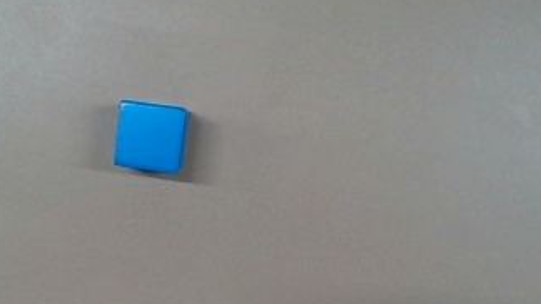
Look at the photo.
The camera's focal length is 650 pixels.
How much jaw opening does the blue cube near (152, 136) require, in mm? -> About 54 millimeters across.
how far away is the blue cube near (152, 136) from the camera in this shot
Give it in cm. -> Roughly 48.9 centimeters from the viewpoint.
